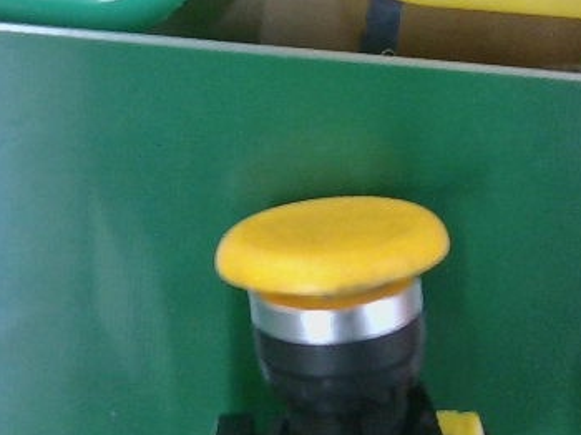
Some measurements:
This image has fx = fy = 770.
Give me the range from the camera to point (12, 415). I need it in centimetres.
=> 15.4 cm
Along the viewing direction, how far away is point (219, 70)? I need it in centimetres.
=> 14.2 cm
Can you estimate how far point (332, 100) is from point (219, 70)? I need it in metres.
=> 0.022 m
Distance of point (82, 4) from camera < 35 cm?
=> Yes
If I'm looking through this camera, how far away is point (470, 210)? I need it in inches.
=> 5.9 in
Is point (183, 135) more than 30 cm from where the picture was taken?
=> No
